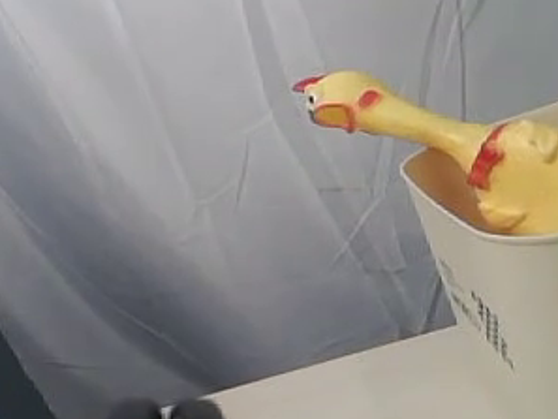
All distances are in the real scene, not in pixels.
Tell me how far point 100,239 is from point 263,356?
198mm

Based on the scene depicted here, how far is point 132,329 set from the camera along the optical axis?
0.957 meters

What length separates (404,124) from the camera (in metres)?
0.650

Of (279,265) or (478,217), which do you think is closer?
(478,217)

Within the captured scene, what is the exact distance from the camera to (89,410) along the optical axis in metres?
1.028

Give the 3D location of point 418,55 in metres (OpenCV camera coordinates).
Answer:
(0.117, -0.131, 0.813)

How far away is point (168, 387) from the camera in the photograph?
99.4 centimetres

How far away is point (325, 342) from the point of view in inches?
35.52

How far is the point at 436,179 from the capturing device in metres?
0.649

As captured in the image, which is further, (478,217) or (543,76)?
(543,76)

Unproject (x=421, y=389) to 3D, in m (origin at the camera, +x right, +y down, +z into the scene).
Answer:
(0.094, 0.121, 0.638)

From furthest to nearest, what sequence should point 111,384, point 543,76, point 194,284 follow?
point 111,384
point 194,284
point 543,76

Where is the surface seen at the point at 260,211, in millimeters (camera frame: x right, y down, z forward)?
(-17, 2, 861)

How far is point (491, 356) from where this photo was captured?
1.863ft

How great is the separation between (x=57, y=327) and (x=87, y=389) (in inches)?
3.45

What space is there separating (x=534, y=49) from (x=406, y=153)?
0.133 meters

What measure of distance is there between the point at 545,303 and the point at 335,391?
0.796 feet

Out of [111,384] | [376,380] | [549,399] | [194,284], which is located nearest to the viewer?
[549,399]

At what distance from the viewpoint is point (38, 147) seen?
0.853 metres

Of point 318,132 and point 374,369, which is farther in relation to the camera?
point 318,132

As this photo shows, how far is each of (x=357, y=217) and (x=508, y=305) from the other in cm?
38.0

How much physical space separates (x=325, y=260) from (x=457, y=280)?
0.996 feet

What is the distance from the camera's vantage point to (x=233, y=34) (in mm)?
799
